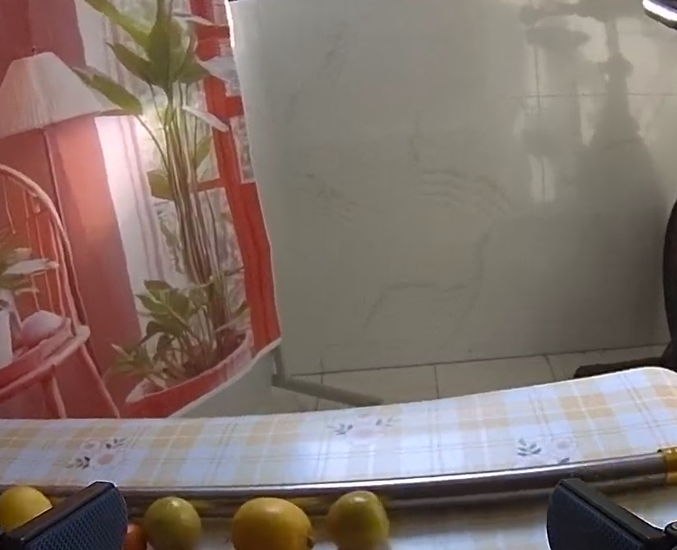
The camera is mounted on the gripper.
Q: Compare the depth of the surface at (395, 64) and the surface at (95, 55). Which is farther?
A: the surface at (395, 64)
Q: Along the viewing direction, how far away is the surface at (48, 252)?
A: around 99.3 centimetres
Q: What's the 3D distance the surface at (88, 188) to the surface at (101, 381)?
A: around 34.4 centimetres
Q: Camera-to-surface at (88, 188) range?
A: around 104.8 centimetres
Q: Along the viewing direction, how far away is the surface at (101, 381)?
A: around 110.4 centimetres
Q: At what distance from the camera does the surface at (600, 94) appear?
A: around 143.4 centimetres
